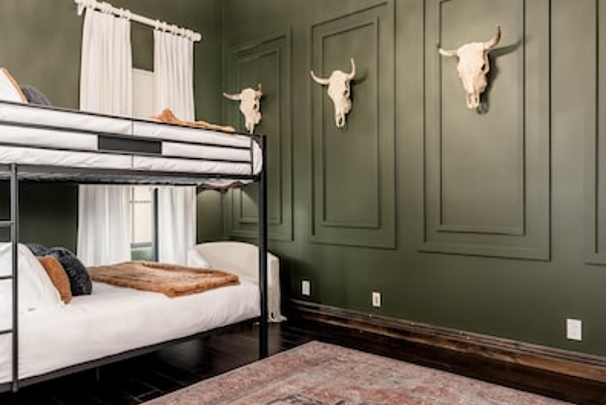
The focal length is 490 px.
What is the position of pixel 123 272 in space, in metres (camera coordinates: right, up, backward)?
(-1.29, -0.50, -3.52)

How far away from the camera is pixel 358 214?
417 cm

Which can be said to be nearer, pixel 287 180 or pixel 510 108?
pixel 510 108

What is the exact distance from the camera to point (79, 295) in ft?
9.43

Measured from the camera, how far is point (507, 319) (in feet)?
10.9

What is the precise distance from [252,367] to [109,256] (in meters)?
1.83

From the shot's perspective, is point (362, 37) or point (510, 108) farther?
point (362, 37)

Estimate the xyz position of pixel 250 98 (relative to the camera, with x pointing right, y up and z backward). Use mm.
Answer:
(-524, 1046, -4911)

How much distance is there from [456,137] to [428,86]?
0.46m

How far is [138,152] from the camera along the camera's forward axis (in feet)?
8.85

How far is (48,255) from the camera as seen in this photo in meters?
2.93

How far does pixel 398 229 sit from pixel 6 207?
299 cm

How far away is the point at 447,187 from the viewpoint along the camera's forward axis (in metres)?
3.63

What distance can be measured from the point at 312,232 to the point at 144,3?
2677mm

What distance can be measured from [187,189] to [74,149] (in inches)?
91.5

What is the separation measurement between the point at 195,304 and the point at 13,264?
1.07 meters

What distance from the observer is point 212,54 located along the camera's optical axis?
17.1 ft

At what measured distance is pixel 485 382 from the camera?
2.84 m

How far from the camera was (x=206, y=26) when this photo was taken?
516cm

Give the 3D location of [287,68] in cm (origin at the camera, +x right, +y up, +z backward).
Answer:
(-15, 130, -468)

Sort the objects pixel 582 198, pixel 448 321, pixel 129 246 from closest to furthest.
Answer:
pixel 582 198 < pixel 448 321 < pixel 129 246

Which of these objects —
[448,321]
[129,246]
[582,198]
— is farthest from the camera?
[129,246]

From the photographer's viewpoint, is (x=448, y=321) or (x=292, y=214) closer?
(x=448, y=321)
